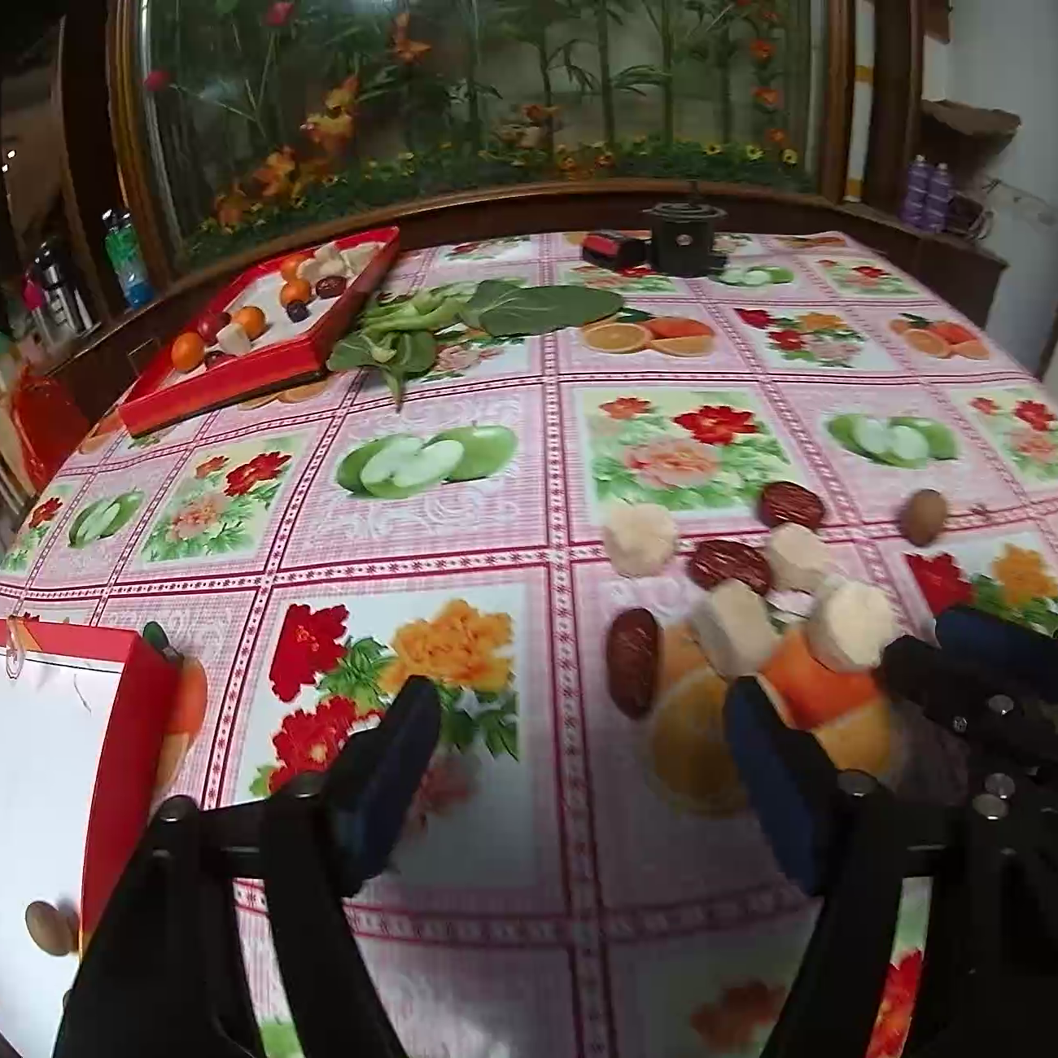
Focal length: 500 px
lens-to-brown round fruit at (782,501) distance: 0.15 meters
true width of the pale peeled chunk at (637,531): 0.02 meters
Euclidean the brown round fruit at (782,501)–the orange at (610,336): 0.15 meters
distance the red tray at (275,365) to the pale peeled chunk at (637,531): 0.23 meters
